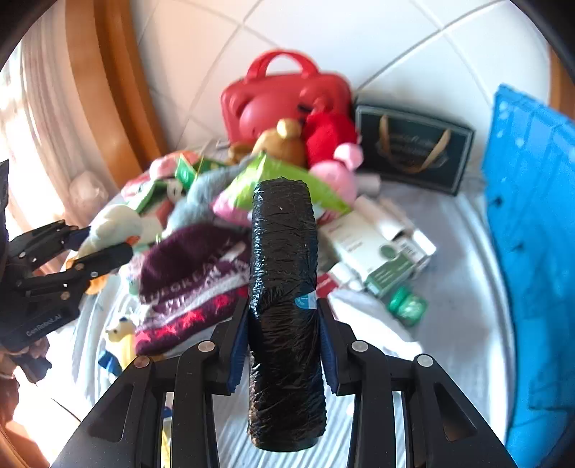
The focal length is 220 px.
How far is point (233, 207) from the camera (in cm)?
26.0
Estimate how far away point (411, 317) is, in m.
0.23
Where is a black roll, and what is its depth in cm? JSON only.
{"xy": [286, 416], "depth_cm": 7.6}
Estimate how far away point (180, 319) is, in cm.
22.6
